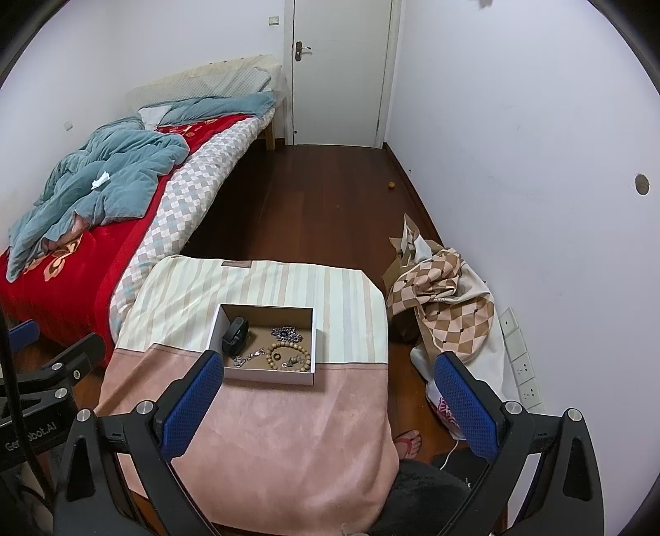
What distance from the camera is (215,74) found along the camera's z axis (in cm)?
143.8

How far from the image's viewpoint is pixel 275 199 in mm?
1546

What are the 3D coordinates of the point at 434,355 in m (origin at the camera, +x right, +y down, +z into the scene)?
(0.312, 0.220, 0.680)

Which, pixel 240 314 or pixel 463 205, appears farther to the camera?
pixel 463 205

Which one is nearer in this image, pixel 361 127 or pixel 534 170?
pixel 534 170

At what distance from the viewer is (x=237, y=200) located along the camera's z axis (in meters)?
1.528

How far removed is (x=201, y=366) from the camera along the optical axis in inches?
3.64

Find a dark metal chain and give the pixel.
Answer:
(287, 332)

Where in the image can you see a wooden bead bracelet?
(289, 357)

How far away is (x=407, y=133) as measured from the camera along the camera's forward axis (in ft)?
5.201

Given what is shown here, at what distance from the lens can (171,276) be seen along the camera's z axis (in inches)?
21.63

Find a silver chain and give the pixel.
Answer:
[248, 357]

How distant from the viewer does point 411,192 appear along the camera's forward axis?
1605mm

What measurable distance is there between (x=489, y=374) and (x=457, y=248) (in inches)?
24.42

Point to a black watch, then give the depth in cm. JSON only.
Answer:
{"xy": [235, 336], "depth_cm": 42.4}

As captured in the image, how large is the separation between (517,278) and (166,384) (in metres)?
0.994

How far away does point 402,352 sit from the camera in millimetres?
921

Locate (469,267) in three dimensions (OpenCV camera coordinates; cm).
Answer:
(53.5, -4.8, 86.4)

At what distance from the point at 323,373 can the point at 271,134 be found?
85.86 inches

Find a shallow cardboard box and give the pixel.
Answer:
(310, 331)

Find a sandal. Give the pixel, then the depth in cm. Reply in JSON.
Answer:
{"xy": [408, 443], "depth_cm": 65.6}

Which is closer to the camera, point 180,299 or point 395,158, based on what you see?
point 180,299

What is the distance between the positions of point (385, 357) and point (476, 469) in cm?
67.1
